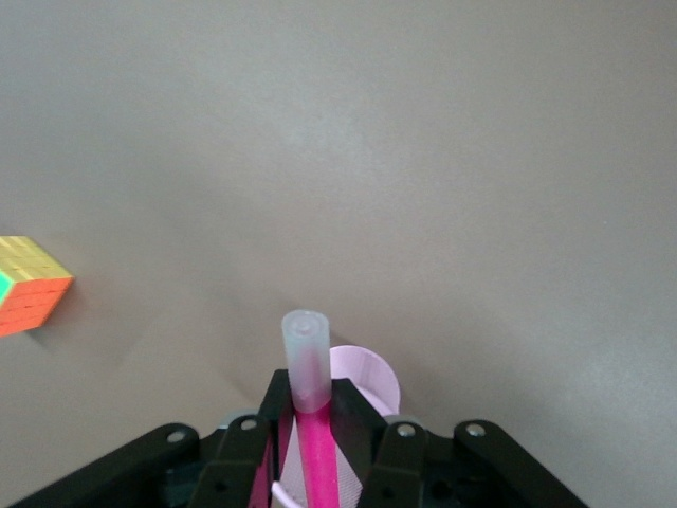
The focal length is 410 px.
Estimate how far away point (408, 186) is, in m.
0.325
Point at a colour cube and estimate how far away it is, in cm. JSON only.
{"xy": [33, 285], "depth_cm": 32.7}
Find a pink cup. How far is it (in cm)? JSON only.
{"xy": [372, 373], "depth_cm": 32.8}
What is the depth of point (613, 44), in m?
0.301
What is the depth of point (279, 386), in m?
0.148
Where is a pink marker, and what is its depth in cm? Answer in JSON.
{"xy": [314, 455], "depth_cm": 15.9}
